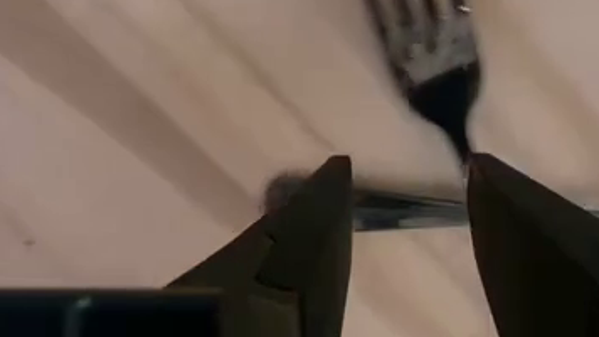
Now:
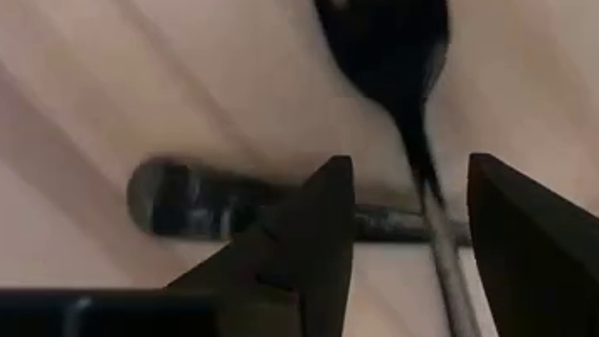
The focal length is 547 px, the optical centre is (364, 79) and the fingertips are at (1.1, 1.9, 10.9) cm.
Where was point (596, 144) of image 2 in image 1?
[593, 137]
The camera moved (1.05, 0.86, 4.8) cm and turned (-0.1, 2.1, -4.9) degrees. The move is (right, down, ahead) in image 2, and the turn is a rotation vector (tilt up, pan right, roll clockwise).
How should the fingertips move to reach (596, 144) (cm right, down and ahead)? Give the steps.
Same point in image 1: (593, 137)
Lens distortion: small
Corrected for the turn = (593, 137) rotated by (0.1, -2.1, 4.9) degrees = (564, 153)
Parallax in x = 564 − 596 = -32 px
Pixels from centre = 564 − 364 = 200 px
Depth = (focal length × move right − pixels from centre × move ahead) / parallax = (547 × 1.05 − 200 × 4.8) / (-32) = (574.35 − 960) / (-32) = -385.65 / (-32) = 12.1 cm
Right of the camera = (x − centre x) × depth / focal length = (596 − 364) × 12.1 / 547 = 5.1 cm
Down from the camera = (y − centre y) × depth / focal length = (144 − 79) × 12.1 / 547 = 1.4 cm
From the fingertips = (right, down, depth) − fingertips = (5.1, 1.4, 12.1) − (1.1, 1.9, 10.9) = (4.0, -0.5, 1.2) cm
Would closing now pinch that exact spot? maybe
